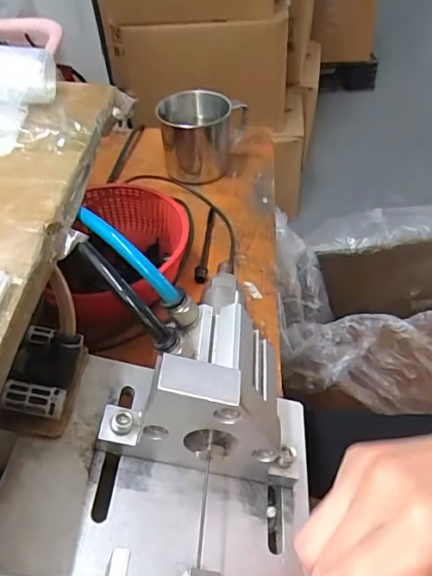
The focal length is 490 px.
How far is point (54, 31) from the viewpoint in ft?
1.769

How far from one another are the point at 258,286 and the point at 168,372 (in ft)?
0.646

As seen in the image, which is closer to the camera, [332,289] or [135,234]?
[135,234]

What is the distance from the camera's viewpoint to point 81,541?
221mm

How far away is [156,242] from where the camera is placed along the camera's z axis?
1.447 feet

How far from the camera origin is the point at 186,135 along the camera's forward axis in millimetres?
477

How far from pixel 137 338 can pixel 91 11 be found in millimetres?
1618

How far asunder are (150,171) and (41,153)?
0.932 ft

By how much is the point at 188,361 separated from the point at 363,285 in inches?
33.59

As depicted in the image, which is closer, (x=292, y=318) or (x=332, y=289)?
(x=292, y=318)

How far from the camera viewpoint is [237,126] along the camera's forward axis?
20.92 inches

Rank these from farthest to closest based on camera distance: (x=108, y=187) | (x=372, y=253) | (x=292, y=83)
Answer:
(x=292, y=83) > (x=372, y=253) > (x=108, y=187)

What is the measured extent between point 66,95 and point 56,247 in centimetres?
14.7

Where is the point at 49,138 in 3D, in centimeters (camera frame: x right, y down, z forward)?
(-9.7, -8.7, 28.7)

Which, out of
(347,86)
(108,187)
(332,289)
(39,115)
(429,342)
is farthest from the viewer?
(347,86)

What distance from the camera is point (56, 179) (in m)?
0.259

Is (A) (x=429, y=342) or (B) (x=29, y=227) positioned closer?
(B) (x=29, y=227)

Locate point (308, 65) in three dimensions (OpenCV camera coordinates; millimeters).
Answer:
(326, -787, 1739)

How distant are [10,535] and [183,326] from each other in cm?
12.2

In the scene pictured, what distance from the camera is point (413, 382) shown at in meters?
0.741

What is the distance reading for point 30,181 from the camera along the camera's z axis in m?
0.259

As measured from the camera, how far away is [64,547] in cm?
21.8

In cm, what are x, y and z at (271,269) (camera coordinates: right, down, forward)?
(4.7, -1.6, 41.5)
